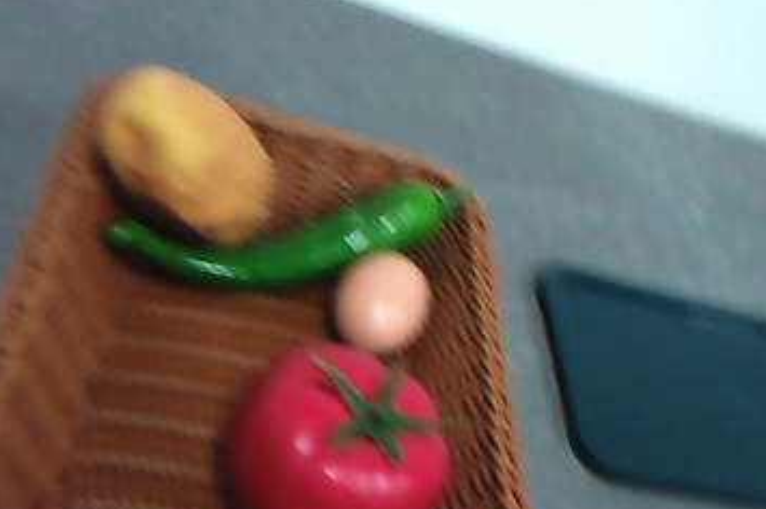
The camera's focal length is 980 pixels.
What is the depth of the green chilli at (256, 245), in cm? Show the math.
Real span ~ 14.3 cm
Endpoints: (150, 260), (448, 219)
Apparent span = sqrt((448 - 150)**2 + (260 - 219)**2) = 301 px
Depth = focal length * real span / apparent span = 980 * 14.3 / 301 = 46.6 cm
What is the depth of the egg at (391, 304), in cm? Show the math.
Real span ~ 4.4 cm
Endpoints: (333, 304), (430, 304)
Apparent span = 430 - 333 = 97 px
Depth = focal length * real span / apparent span = 980 * 4.4 / 97 = 44.5 cm
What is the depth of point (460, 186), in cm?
50.0
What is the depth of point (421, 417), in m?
0.365
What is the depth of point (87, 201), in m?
0.396
